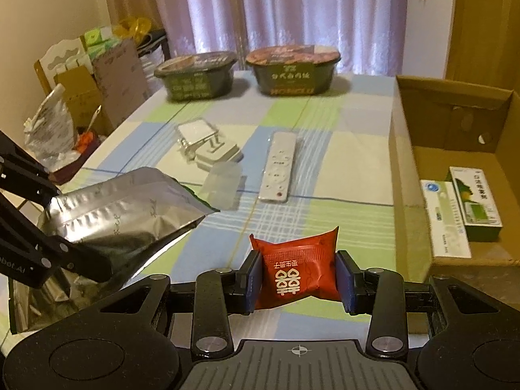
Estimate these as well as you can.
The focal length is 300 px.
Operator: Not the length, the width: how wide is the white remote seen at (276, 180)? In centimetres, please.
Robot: 4 centimetres.
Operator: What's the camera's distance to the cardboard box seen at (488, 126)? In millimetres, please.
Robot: 431 millimetres.
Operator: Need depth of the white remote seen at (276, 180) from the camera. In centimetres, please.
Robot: 43 centimetres.
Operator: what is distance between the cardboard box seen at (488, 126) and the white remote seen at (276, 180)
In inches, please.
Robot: 15 inches.
